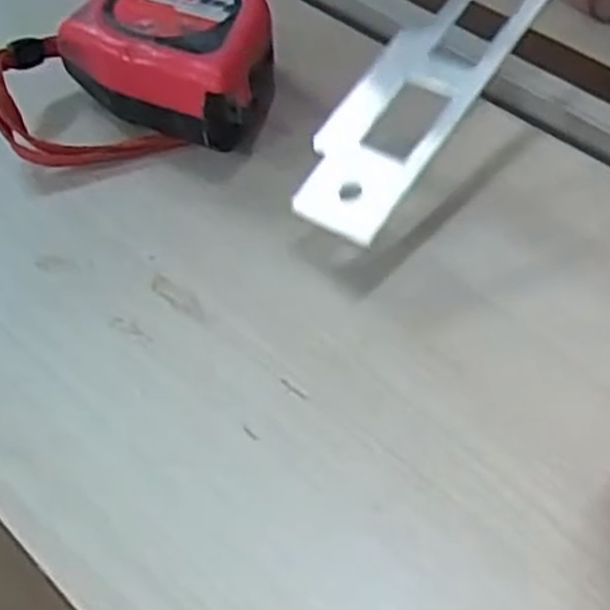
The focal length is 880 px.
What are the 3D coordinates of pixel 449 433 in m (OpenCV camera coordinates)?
(0.038, 0.033, 0.231)

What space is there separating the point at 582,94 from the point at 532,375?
0.132 meters

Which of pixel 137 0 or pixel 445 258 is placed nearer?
pixel 445 258

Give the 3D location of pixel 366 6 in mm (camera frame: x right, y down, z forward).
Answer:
(26, -126, 366)

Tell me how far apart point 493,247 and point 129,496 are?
13.2 centimetres

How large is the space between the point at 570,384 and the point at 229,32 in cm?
15.8

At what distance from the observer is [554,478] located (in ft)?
0.725

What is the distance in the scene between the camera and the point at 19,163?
0.969 feet

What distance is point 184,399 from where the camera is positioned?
238mm

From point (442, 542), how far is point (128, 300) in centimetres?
11.4

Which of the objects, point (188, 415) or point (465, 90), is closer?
point (188, 415)

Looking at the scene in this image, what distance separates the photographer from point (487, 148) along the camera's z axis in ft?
0.995

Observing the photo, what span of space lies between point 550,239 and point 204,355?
115mm

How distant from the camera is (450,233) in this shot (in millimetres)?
277

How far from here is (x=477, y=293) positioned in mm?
263

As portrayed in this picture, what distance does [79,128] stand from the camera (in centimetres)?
31.2

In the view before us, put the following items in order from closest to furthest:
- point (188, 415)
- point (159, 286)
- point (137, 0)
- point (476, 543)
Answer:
point (476, 543) < point (188, 415) < point (159, 286) < point (137, 0)

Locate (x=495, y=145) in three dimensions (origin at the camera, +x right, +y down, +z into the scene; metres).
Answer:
(0.066, -0.056, 0.304)

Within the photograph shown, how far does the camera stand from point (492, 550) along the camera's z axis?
0.684ft

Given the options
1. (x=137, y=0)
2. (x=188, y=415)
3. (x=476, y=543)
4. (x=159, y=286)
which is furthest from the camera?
(x=137, y=0)

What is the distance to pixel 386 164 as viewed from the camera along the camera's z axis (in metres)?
0.261

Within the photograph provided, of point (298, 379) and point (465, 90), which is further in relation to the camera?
point (465, 90)

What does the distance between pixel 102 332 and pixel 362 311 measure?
7.4 centimetres
